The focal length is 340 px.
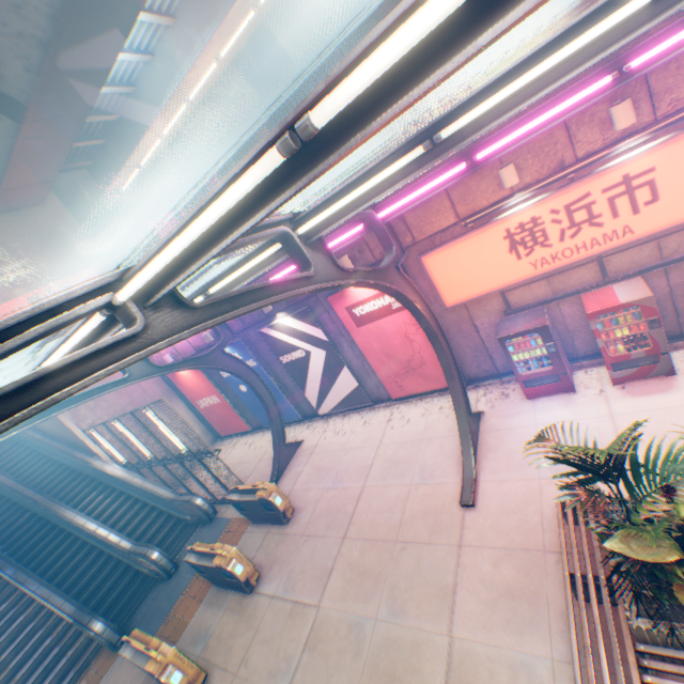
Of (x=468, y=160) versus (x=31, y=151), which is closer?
(x=468, y=160)

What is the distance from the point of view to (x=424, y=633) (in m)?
5.89

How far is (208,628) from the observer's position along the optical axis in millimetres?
8516

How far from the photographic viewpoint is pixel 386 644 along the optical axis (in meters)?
6.07

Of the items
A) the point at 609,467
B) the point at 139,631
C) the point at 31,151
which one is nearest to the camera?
the point at 609,467

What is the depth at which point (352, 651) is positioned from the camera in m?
6.29

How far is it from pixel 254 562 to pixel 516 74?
11.6 m

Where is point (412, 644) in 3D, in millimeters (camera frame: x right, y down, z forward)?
(1199, 5188, 5855)

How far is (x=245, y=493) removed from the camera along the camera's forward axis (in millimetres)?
10555

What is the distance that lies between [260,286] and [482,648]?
6.40 metres

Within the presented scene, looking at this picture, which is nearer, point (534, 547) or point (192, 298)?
point (534, 547)

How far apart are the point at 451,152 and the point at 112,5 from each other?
1095 centimetres

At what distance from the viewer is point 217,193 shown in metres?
2.23

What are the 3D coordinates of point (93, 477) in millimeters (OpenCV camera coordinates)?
(-10802, 5877, 14867)

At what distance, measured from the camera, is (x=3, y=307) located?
13.6m

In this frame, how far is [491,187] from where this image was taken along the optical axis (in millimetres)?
7559

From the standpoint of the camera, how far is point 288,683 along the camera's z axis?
645 cm

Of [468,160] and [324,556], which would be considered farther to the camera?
[324,556]

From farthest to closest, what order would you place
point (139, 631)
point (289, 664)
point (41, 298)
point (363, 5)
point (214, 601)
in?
point (363, 5)
point (41, 298)
point (214, 601)
point (139, 631)
point (289, 664)

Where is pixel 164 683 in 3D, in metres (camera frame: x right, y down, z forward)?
(-4.13, 7.92, 7.93)

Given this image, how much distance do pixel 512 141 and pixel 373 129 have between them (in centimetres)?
603

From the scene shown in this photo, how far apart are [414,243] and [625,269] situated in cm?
466

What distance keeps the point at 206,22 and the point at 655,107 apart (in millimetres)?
13996
